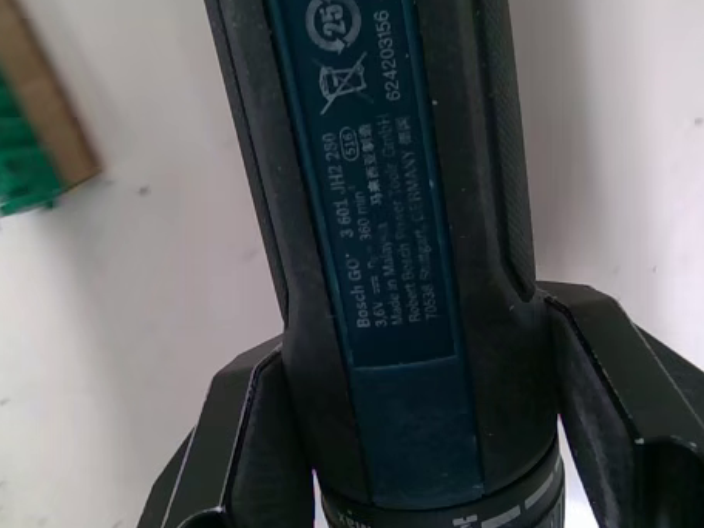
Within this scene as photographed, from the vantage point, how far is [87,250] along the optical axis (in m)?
0.127

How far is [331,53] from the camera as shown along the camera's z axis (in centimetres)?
6.5

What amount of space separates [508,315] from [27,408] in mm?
122

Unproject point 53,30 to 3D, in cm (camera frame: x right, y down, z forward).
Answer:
(-5.6, -4.4, 11.6)

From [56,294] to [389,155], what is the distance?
95 millimetres

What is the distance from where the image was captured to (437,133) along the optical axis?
0.067m

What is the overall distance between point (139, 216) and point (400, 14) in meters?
0.076

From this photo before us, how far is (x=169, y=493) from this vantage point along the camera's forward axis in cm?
6.7

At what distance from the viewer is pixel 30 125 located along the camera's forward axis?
0.120m

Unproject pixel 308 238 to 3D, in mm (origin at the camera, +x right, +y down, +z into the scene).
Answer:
(-5, -3, 71)

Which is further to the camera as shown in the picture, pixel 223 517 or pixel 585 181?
pixel 585 181

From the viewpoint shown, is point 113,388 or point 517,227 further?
point 113,388

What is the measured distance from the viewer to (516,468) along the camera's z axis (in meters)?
0.079

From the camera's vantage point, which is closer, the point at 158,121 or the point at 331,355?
the point at 331,355

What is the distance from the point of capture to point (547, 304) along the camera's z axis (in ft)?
0.263

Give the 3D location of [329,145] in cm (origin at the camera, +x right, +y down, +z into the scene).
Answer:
(-0.2, -1.3, 6.7)

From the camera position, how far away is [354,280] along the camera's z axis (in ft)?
0.232

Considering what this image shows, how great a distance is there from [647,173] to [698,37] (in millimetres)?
23

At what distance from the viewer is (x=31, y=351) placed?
13.8cm

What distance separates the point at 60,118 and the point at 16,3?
0.072 ft

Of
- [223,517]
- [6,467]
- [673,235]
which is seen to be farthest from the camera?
[6,467]

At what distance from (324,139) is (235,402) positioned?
35mm

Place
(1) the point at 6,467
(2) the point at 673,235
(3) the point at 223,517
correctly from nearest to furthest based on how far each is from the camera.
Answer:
(3) the point at 223,517 < (2) the point at 673,235 < (1) the point at 6,467
